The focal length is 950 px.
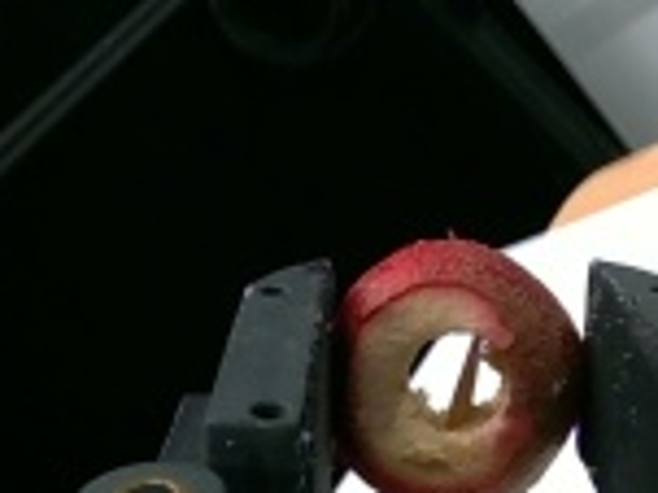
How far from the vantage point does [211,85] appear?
4.511 ft

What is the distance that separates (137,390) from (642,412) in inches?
46.92

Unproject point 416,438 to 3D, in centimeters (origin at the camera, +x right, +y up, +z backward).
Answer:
(0.9, -1.9, -9.4)

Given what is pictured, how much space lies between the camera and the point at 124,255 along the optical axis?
1.265 meters

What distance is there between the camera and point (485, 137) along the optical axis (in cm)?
154.6

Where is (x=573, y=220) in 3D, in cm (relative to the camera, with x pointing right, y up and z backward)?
(16.0, 1.7, -61.4)

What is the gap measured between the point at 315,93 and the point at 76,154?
374 mm

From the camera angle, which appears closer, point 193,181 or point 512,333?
point 512,333

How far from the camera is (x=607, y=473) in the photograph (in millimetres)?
94

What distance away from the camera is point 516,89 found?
1480 millimetres

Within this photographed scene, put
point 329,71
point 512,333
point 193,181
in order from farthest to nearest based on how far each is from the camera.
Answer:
1. point 329,71
2. point 193,181
3. point 512,333

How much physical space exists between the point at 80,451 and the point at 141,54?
0.544 metres

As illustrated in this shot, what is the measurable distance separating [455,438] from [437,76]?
1462mm

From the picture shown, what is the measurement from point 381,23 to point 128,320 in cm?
62.3

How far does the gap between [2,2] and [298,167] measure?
1.485ft

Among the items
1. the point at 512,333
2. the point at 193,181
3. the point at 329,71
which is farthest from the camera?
the point at 329,71

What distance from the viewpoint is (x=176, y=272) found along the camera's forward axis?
1289mm

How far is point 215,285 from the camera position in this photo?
51.51 inches

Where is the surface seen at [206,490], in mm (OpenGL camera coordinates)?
(-9, -18, -71)

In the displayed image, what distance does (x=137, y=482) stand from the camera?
7.1 centimetres

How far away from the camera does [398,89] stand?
1505mm

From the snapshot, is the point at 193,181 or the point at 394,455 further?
the point at 193,181
